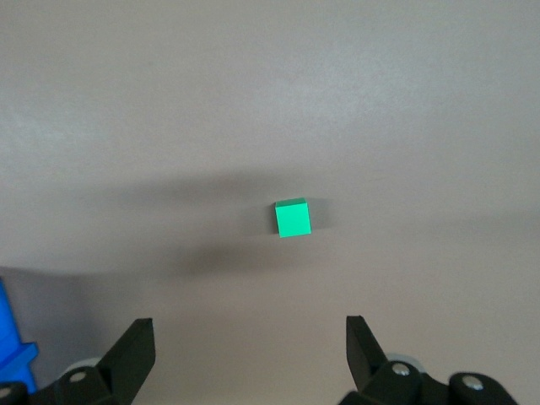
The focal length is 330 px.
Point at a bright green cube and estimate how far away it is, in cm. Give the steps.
Pixel: (291, 211)
Endpoints: (276, 220), (309, 215)
Span in the image = √((309 − 276)² + (220 − 215)²) = 33 px
Physical span ≈ 3.6 cm
Depth = focal length × physical span ÷ span in the image = 330 × 3.6 ÷ 33 = 36.0 cm
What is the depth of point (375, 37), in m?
0.345
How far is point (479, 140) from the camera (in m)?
0.364
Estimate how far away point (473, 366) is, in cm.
42.5
